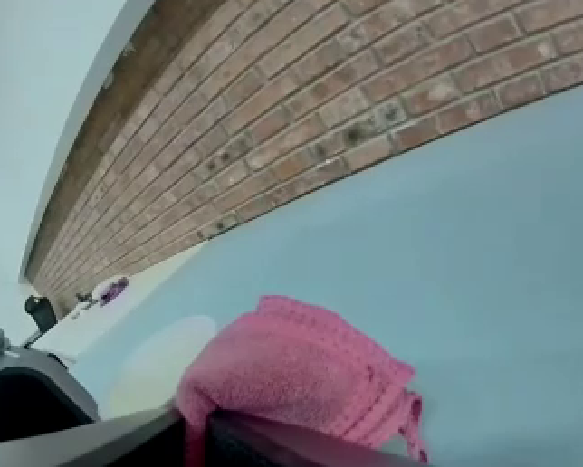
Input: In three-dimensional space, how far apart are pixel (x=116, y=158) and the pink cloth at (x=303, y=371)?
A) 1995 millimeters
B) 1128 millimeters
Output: B
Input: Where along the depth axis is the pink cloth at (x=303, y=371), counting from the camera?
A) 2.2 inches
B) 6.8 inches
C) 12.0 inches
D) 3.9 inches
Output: D
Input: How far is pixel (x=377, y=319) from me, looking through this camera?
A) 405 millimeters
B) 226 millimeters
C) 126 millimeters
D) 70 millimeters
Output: B
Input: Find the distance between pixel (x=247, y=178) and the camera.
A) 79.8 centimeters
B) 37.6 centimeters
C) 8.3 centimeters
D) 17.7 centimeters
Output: A
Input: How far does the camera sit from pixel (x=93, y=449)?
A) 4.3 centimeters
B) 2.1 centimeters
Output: A
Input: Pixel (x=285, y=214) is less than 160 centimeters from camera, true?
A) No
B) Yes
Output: B
